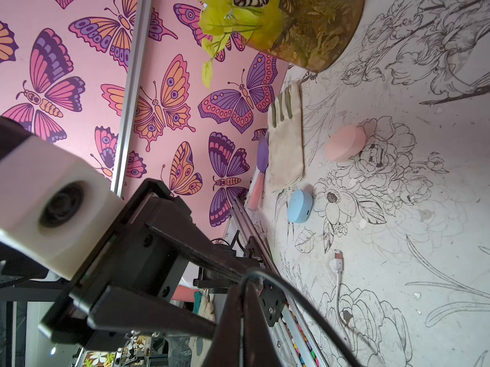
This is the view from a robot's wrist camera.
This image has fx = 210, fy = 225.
From the middle of the image, which direction, right or left, should a sideways sweep go so that it reaches the border having never met the pink rounded case @ <345, 147>? Answer: left
Would the pink rounded case @ <345, 147> sit on the right once the photo is rotated through 180 degrees? Answer: no
